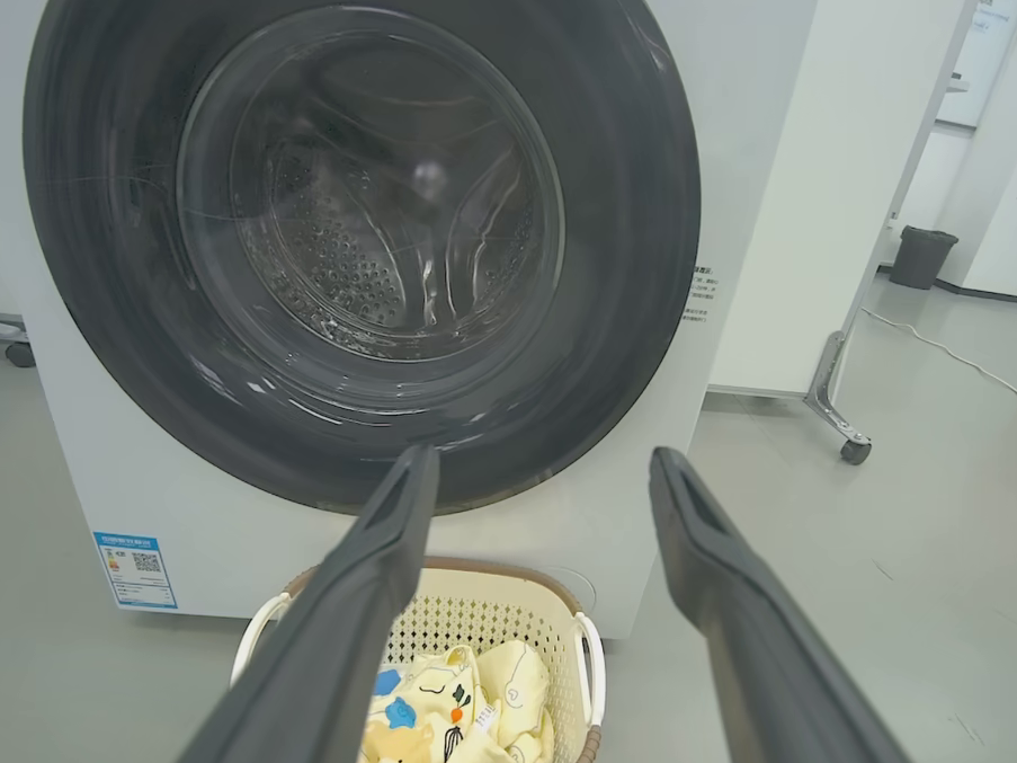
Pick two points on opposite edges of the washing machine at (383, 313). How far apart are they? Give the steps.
True size ~ 57.8 cm
Edges: (24, 313), (724, 313)
Apparent size = 724 - 24 = 700 px
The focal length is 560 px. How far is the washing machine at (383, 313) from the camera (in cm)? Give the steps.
Distance = focal length * true size / apparent size = 560 * 57.8 / 700 = 46.2 cm
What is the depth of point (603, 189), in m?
0.395
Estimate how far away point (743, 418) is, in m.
1.317
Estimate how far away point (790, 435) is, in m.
1.257
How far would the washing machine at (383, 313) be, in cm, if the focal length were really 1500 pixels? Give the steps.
Distance = focal length * true size / apparent size = 1500 * 57.8 / 700 = 123.9 cm
